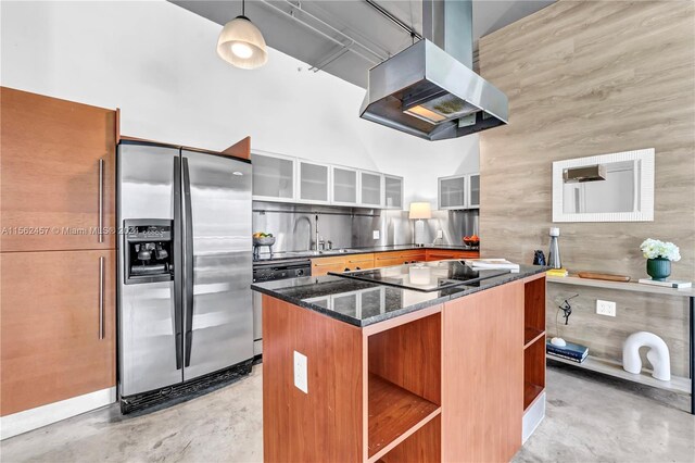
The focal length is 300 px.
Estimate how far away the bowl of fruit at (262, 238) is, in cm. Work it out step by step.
Endpoints: (252, 239), (275, 239)
Actual size: about 22.9 cm
Size in pixels = 275 - 252 = 23 px
Depth = focal length * actual size / size in pixels = 300 * 22.9 / 23 = 298.7 cm
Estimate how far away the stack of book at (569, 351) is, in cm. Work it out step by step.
Endpoints: (546, 343), (587, 355)
Actual size: about 36.8 cm
Size in pixels = sqrt((587 - 546)^2 + (355 - 343)^2) = 43 px
Depth = focal length * actual size / size in pixels = 300 * 36.8 / 43 = 256.7 cm
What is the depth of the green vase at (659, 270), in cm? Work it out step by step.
Endpoints: (646, 269), (671, 269)
Actual size: about 17.7 cm
Size in pixels = 671 - 646 = 25 px
Depth = focal length * actual size / size in pixels = 300 * 17.7 / 25 = 212.4 cm
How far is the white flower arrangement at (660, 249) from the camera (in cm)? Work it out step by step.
Endpoints: (639, 247), (680, 251)
Actual size: about 28.9 cm
Size in pixels = sqrt((680 - 639)^2 + (251 - 247)^2) = 41 px
Depth = focal length * actual size / size in pixels = 300 * 28.9 / 41 = 211.5 cm
